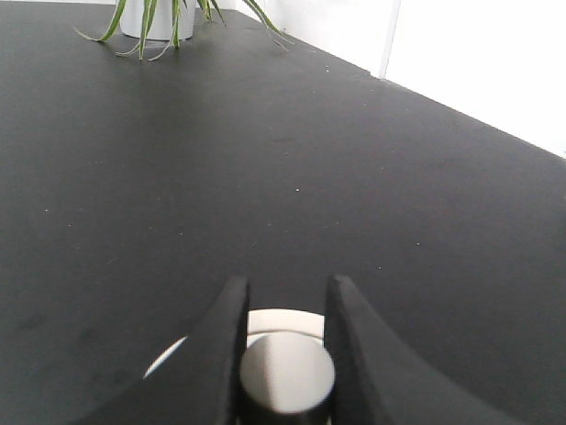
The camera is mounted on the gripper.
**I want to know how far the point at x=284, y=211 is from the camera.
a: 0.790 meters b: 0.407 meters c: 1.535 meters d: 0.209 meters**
b

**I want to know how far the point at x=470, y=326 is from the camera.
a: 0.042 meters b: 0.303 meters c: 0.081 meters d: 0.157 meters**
b

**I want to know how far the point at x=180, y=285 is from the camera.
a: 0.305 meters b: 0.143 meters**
a

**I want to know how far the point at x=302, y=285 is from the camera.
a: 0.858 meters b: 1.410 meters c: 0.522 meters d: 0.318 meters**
d

